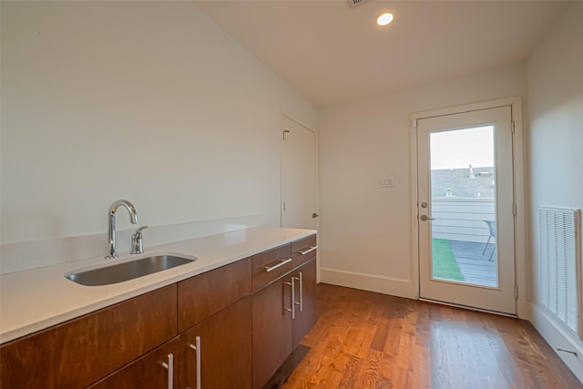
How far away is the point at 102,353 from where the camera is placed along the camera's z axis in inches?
26.4

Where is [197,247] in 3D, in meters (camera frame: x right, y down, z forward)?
(-0.53, 0.30, 1.36)

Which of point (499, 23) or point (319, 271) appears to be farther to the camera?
point (319, 271)

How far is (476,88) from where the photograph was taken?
252cm

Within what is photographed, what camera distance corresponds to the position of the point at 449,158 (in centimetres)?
263

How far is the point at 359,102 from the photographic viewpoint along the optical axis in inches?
123

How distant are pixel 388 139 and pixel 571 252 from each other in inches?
72.3

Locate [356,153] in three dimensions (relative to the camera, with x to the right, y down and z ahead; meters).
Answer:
(0.85, -0.54, 3.15)

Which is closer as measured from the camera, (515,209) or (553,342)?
(553,342)

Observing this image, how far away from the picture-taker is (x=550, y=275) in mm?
1899

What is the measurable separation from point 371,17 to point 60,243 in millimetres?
2247

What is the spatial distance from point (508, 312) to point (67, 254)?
3.51 metres

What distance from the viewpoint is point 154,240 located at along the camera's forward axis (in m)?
1.37

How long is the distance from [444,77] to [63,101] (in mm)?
3192

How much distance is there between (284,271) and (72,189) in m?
1.15

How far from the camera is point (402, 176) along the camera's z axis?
287 centimetres

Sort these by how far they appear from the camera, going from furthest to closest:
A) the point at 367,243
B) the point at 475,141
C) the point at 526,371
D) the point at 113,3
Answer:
the point at 367,243 → the point at 475,141 → the point at 526,371 → the point at 113,3

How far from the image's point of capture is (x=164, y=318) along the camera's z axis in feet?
2.73

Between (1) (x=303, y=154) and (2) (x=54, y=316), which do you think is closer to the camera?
(2) (x=54, y=316)

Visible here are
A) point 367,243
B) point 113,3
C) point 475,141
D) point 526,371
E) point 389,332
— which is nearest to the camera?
point 113,3

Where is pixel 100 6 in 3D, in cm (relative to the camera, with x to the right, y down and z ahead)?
(-92, -90, 116)

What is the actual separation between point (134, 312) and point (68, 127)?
0.88m

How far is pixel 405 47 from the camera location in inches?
82.0
